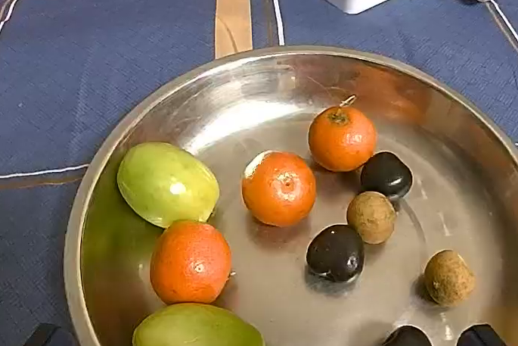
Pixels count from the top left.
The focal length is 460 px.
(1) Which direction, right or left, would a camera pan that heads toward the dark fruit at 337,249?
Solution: right
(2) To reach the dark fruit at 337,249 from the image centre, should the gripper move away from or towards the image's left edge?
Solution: away from
